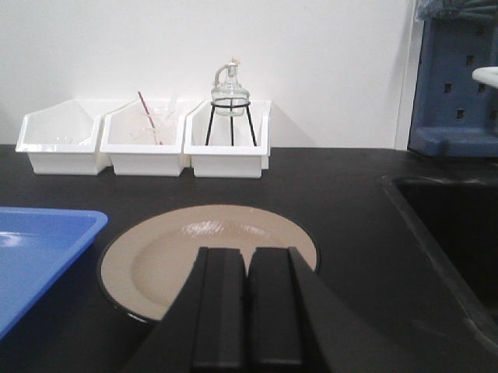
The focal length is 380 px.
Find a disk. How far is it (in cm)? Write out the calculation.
Pixel: (180, 260)
Edge pixels: (104, 285), (294, 223)
Size in the image = √((294 − 104)² + (285 − 223)²) = 200 px
Actual size ≈ 21.7 cm
Distance from the camera = focal length × actual size / size in the image = 380 × 21.7 / 200 = 41.2 cm
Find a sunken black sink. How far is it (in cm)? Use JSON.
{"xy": [451, 225], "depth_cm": 68.7}
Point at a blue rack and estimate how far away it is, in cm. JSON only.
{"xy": [455, 86], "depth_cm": 80.5}
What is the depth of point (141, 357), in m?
0.070
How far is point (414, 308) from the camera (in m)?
0.390
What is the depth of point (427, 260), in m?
0.467
